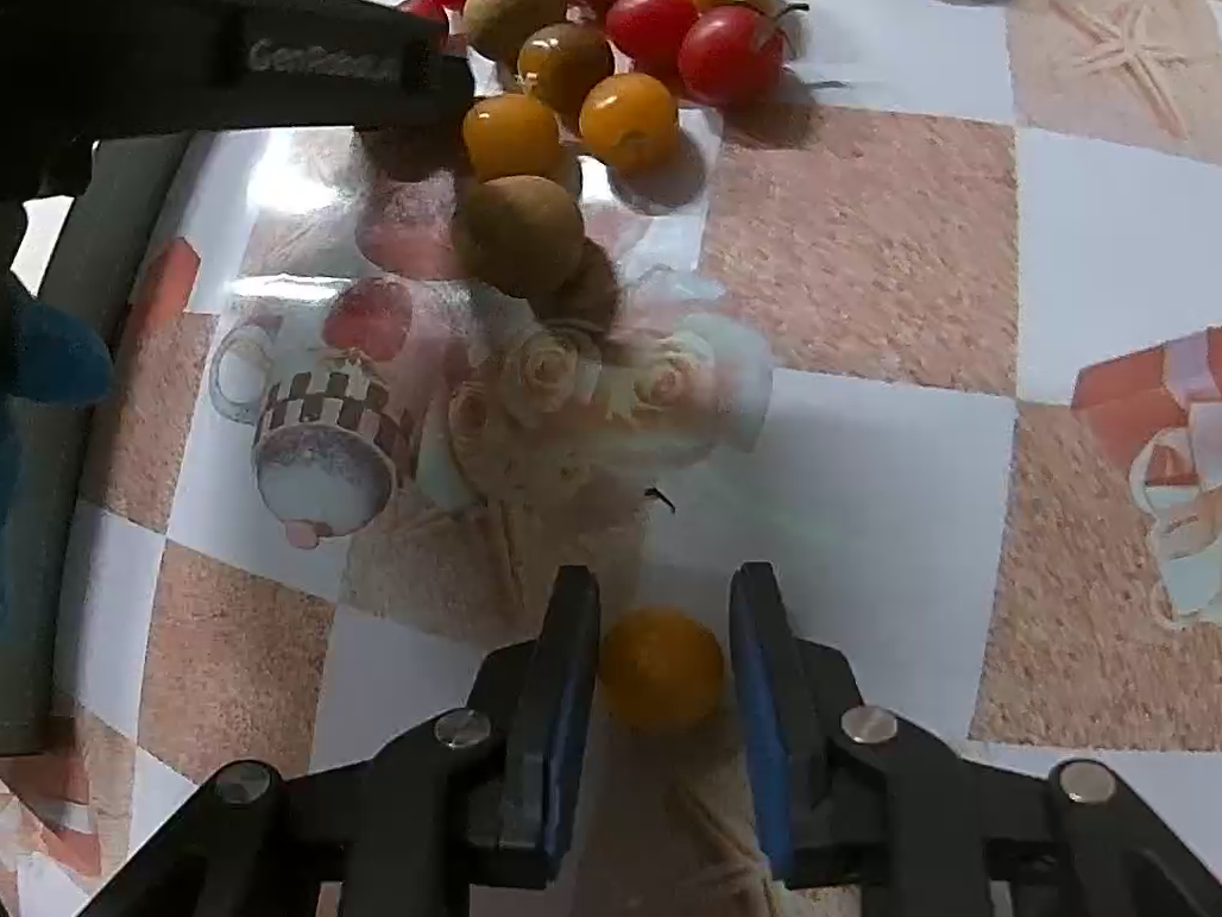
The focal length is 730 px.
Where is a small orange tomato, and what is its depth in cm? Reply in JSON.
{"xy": [628, 123], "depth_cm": 14.1}
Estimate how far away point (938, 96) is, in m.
0.14
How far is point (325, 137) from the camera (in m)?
0.18
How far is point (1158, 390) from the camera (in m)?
0.12
